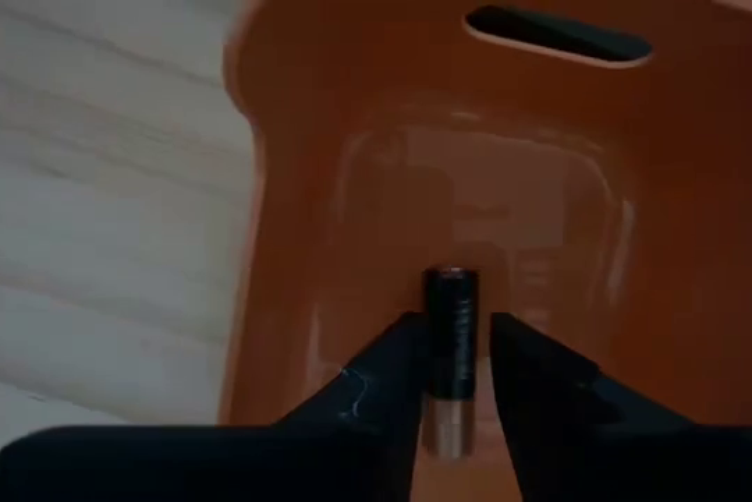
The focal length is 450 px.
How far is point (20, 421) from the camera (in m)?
0.129
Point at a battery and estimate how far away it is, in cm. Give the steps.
Pixel: (450, 335)
Edges: (449, 458), (451, 267)
Span in the image = √((451 - 449)² + (458 - 267)²) = 191 px
Physical span ≈ 4.7 cm
Distance = focal length × physical span / span in the image = 450 × 4.7 / 191 = 11.1 cm
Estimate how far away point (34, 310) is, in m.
0.126
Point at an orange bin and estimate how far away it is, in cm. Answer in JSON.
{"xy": [741, 209], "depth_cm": 9.3}
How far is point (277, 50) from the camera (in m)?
0.073
